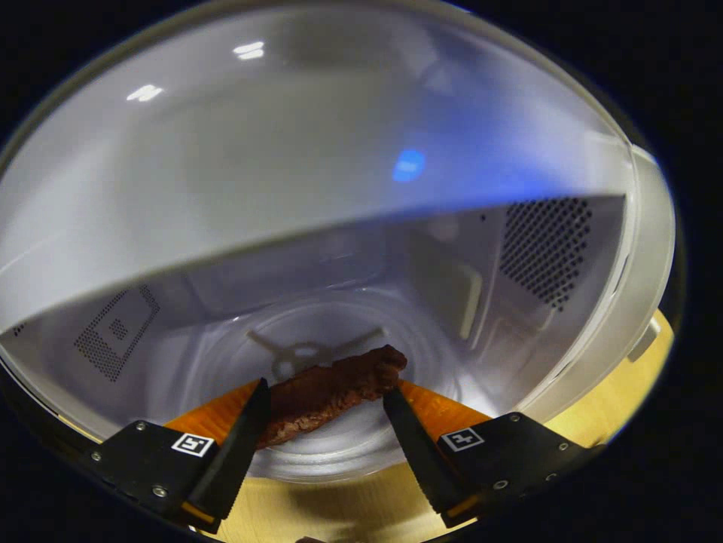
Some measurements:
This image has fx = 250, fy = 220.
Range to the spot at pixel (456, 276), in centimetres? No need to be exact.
19 cm.

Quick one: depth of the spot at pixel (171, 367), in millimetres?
175 mm.

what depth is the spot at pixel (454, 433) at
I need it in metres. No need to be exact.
0.07 m.

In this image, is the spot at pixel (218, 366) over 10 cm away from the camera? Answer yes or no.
Yes.

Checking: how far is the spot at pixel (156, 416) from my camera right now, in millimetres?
111 mm.

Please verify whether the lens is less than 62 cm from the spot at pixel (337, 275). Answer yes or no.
Yes.

